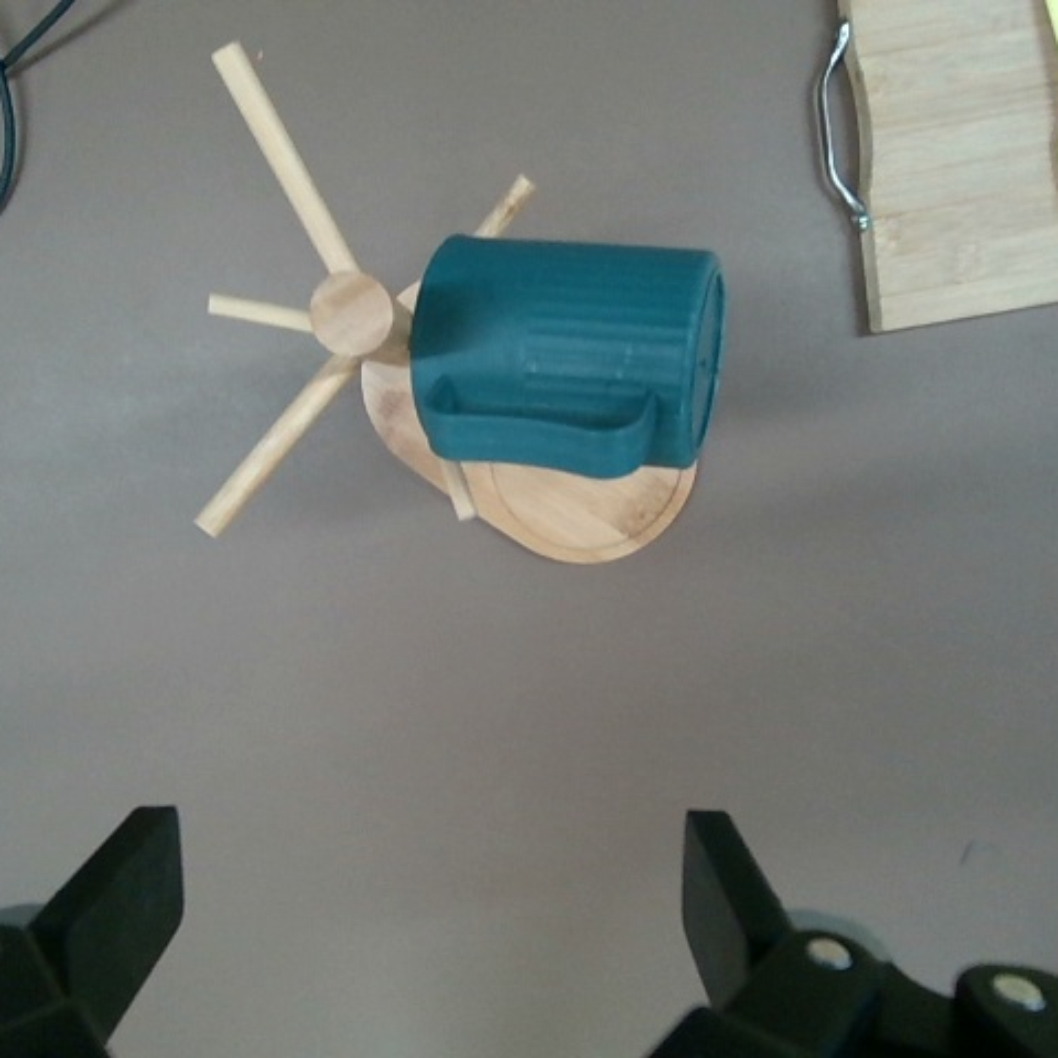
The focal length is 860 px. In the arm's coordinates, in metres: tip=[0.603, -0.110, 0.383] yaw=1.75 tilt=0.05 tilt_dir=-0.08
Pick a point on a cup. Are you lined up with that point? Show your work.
Cup: at (576, 344)
Going straight down, the gripper lands at: (477, 553)
Offset right in the picture ≈ 0.041 m
Offset up in the picture ≈ 0.108 m
Picture right, in the arm's axes = (cos(yaw), sin(yaw)) = (cos(1.75), sin(1.75)) = (-0.178, 0.984)
Picture up, in the arm's axes = (-sin(yaw), cos(yaw)) = (-0.984, -0.178)
Move = offset right · picture right + offset up · picture up = 0.041 · (-0.178, 0.984) + 0.108 · (-0.984, -0.178) = (-0.114, 0.021) m
New position = tip + move = (0.603, -0.110) + (-0.114, 0.021) = (0.489, -0.089) m
Length of the move = √((-0.114)² + 0.021²) = 0.116 m
Lined up (within 0.02 m)? 0.116 ≥ 0.02, so no
